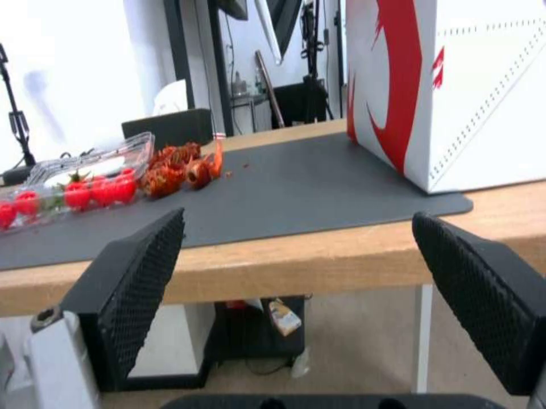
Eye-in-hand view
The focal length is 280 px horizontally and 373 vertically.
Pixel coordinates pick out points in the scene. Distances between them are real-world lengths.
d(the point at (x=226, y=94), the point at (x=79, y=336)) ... 148.6 centimetres.
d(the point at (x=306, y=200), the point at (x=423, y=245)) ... 16.8 centimetres.
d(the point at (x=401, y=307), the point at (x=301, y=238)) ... 133.1 centimetres.
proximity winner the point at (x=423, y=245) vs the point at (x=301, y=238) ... The point at (x=423, y=245).
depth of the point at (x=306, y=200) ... 28.1 centimetres.
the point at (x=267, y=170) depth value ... 41.1 centimetres.
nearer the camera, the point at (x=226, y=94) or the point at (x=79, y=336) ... The point at (x=79, y=336).
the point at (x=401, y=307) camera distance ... 135.2 centimetres.
